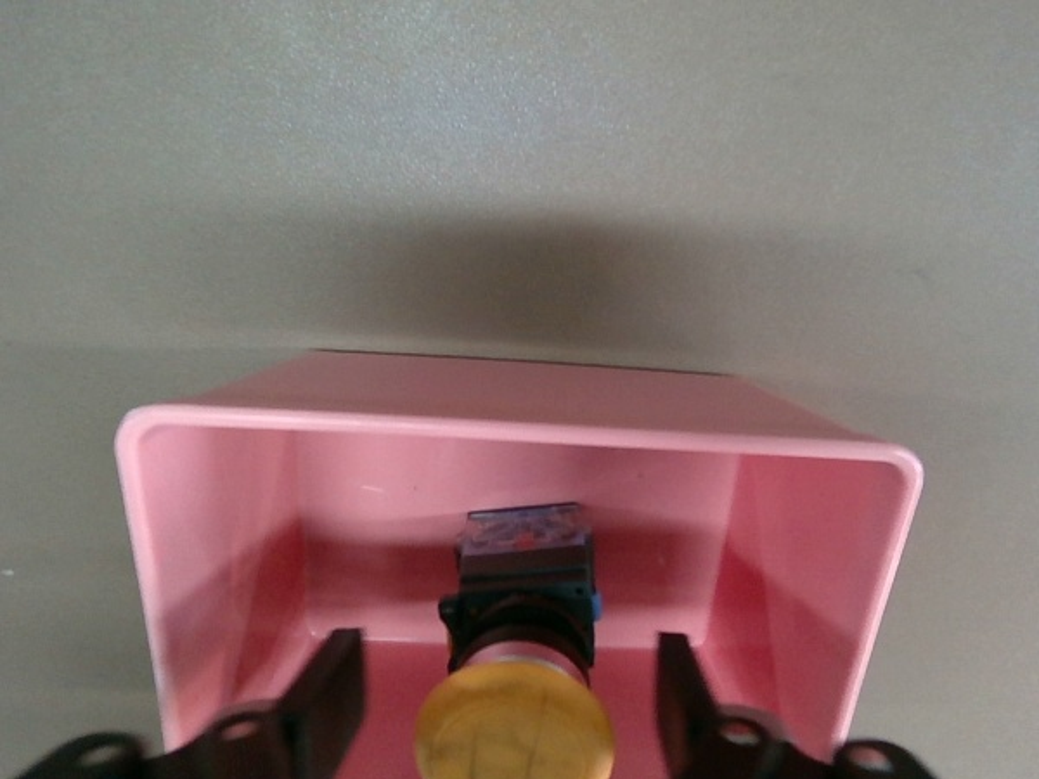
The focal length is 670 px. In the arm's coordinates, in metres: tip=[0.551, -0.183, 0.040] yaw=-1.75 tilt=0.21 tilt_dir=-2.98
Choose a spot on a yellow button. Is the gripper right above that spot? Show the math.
Yellow button: pixel (513, 746)
Spot straight below the gripper: (514, 662)
Gap right in the picture: about 0.000 m
Gap up in the picture: about 0.012 m (measured in the arm's xy plane; from this camera angle, the point appears below the landing spot)
Picture right, in the arm's axes = (cos(yaw), sin(yaw)) = (cos(-1.75), sin(-1.75)) = (-0.178, -0.984)
Picture up, in the arm's axes = (-sin(yaw), cos(yaw)) = (0.984, -0.178)
Move = gap right * picture right + gap up * picture up = 0.000 * (-0.178, -0.984) + 0.012 * (0.984, -0.178) = (0.012, -0.002) m
New position = tip + move = (0.551, -0.183) + (0.012, -0.002) = (0.563, -0.185) m
Length of the move = sqrt(0.012^2 + (-0.002)^2) = 0.012 m
Lined up (within 0.02 m)? 0.012 < 0.02, so yes
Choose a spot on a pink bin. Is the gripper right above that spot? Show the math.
Pink bin: pixel (208, 518)
Spot straight below the gripper: (514, 662)
Gap right in the picture: about -0.061 m
Gap up in the picture: about 0.047 m
Picture right, in the arm's axes = (cos(yaw), sin(yaw)) = (cos(-1.75), sin(-1.75)) = (-0.178, -0.984)
Picture up, in the arm's axes = (-sin(yaw), cos(yaw)) = (0.984, -0.178)
Move = gap right * picture right + gap up * picture up = -0.061 * (-0.178, -0.984) + 0.047 * (0.984, -0.178) = (0.057, 0.052) m
New position = tip + move = (0.551, -0.183) + (0.057, 0.052) = (0.608, -0.131) m
Length of the move = sqrt(0.057^2 + 0.052^2) = 0.077 m
Lined up (within 0.02 m)? 0.077 >= 0.02, so no
